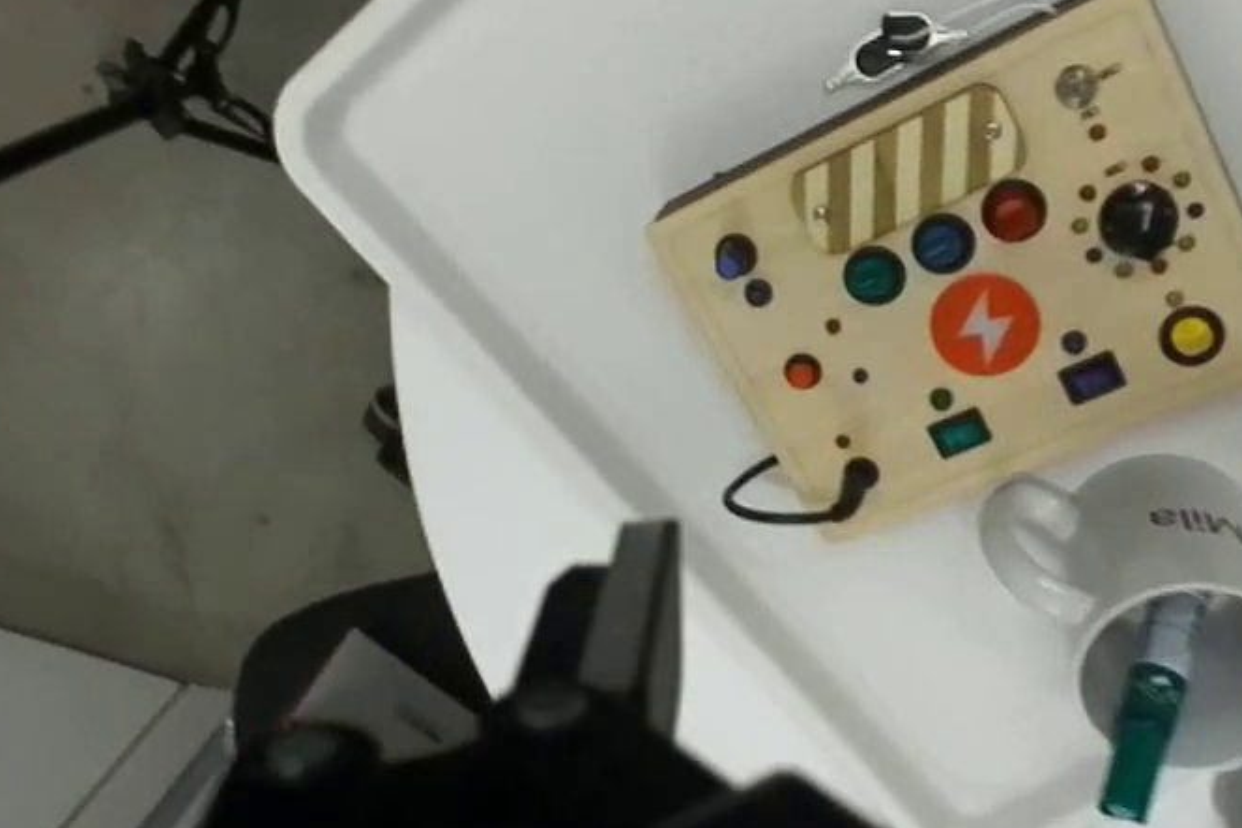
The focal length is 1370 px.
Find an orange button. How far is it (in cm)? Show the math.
Location: (982, 316)
Edges: (930, 324), (1040, 324)
Size in pixels = 1040 - 930 = 110 px
Actual size: about 4.0 cm
Distance from the camera = focal length * actual size / size in pixels = 1370 * 4.0 / 110 = 49.8 cm
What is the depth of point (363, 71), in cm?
52.3
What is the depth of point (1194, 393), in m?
0.499
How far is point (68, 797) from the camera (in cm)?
150.2
